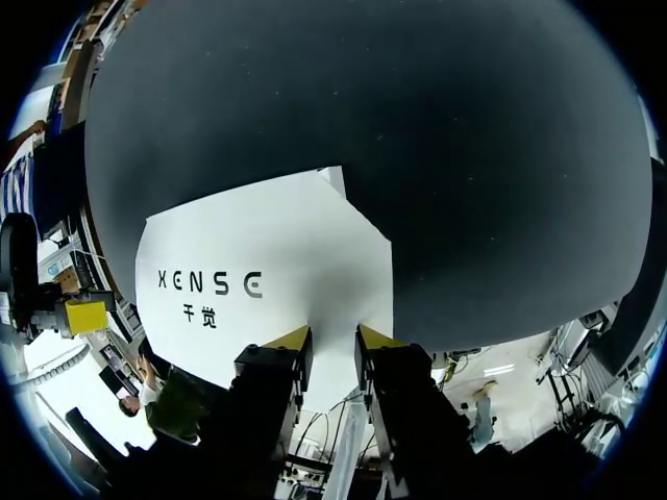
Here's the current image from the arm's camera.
**Question:** How far does the spot at pixel 349,281 lie from the point of view of this shot?
[1] 117mm [2] 37mm [3] 80mm [4] 55mm
**Answer:** [1] 117mm

**Question:** Estimate the camera's range to the spot at pixel 176,214.
[1] 276mm [2] 147mm
**Answer:** [2] 147mm

**Question:** Is the spot at pixel 316,380 less than 71mm out from the lens?
[1] Yes [2] No
**Answer:** [2] No

